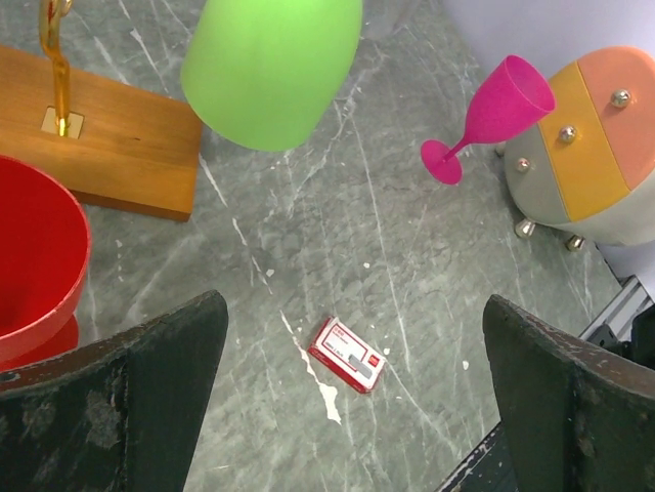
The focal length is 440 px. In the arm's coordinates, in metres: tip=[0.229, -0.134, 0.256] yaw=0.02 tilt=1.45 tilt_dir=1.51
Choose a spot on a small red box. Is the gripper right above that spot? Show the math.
Small red box: pixel (341, 351)
Spot straight below the gripper: (191, 415)
Gap right in the image ≈ 0.117 m
Gap up in the image ≈ 0.067 m
Image right, in the arm's axes = (cos(yaw), sin(yaw)) = (cos(0.02), sin(0.02)) = (1.000, 0.020)
Image up, in the arm's axes = (-sin(yaw), cos(yaw)) = (-0.020, 1.000)
Move = gap right · image right + gap up · image up = 0.117 · (1.000, 0.020) + 0.067 · (-0.020, 1.000) = (0.116, 0.069) m
New position = tip + move = (0.229, -0.134) + (0.116, 0.069) = (0.345, -0.065) m
Distance to move = √(0.116² + 0.069²) = 0.135 m
Lined up (within 0.02 m)? 0.135 ≥ 0.02, so no
